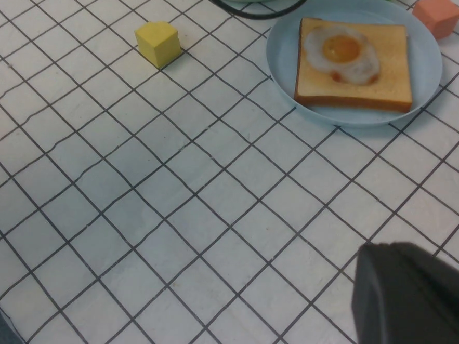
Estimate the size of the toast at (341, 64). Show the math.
Actual size ≈ 11.5 cm
Edges: (298, 61), (409, 69)
Size in pixels = √((409 - 298)² + (69 - 61)²) = 111 px
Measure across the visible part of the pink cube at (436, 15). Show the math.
Actual size ≈ 4.0 cm
Edges: (426, 25), (451, 1)
Size in pixels = √((451 - 426)² + (25 - 1)²) = 35 px
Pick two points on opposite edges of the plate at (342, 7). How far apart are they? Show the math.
Actual size ≈ 18.4 cm
Edges: (267, 60), (441, 60)
Size in pixels = 441 - 267 = 174 px
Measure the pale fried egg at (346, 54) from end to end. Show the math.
Actual size ≈ 7.8 cm
Edges: (303, 48), (378, 59)
Size in pixels = √((378 - 303)² + (59 - 48)²) = 76 px
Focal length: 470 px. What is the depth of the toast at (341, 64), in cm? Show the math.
Depth = focal length × actual size / size in pixels = 470 × 11.5 / 111 = 48.7 cm
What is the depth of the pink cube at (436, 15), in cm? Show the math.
Depth = focal length × actual size / size in pixels = 470 × 4.0 / 35 = 53.7 cm
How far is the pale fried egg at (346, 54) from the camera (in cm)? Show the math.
Depth = focal length × actual size / size in pixels = 470 × 7.8 / 76 = 48.2 cm
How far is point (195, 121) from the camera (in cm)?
50.6
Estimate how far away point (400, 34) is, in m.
0.53
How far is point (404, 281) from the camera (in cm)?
9.2
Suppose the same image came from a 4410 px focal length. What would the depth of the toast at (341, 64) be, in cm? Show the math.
Depth = focal length × actual size / size in pixels = 4410 × 11.5 / 111 = 456.9 cm
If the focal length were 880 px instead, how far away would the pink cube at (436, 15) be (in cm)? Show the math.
Depth = focal length × actual size / size in pixels = 880 × 4.0 / 35 = 100.6 cm
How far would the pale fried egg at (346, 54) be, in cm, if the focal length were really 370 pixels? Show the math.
Depth = focal length × actual size / size in pixels = 370 × 7.8 / 76 = 38.0 cm
